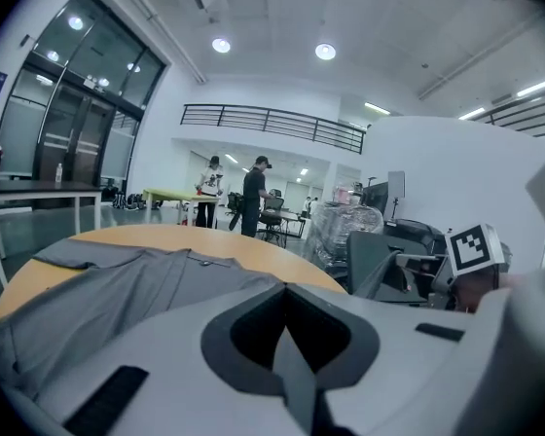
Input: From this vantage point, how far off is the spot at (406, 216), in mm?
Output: 1792 millimeters
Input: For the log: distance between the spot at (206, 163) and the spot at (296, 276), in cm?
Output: 765.5 centimeters
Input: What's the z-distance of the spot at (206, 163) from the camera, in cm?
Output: 675.7 centimeters
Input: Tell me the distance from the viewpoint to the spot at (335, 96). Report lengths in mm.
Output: 3666 millimeters
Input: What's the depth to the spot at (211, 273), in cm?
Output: 41.8 centimeters
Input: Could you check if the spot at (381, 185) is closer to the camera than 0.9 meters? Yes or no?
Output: No
